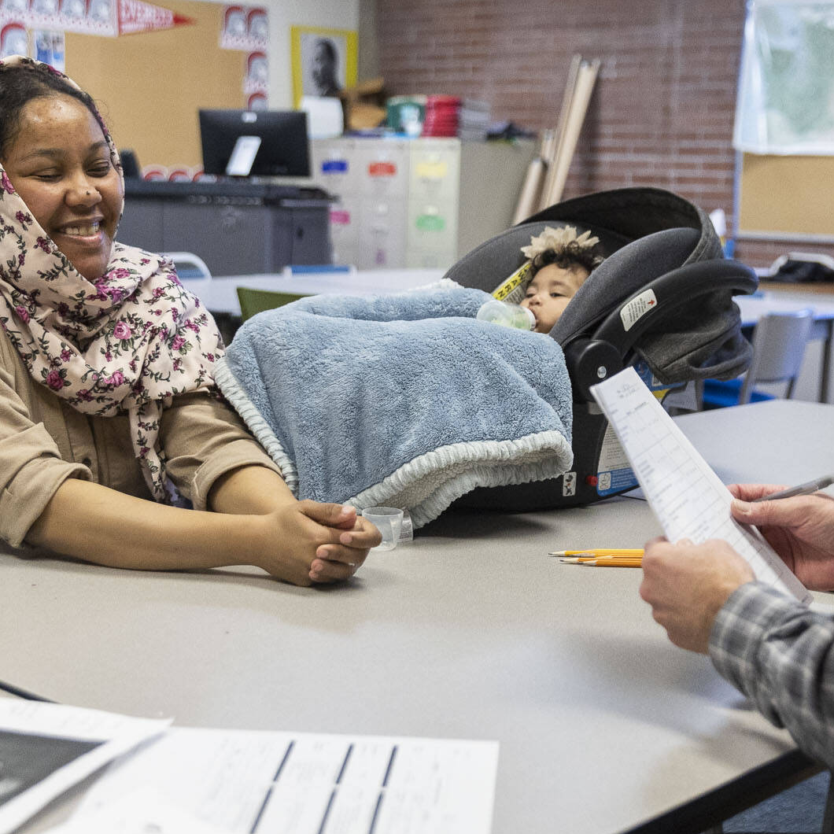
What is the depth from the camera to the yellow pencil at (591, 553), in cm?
160.4
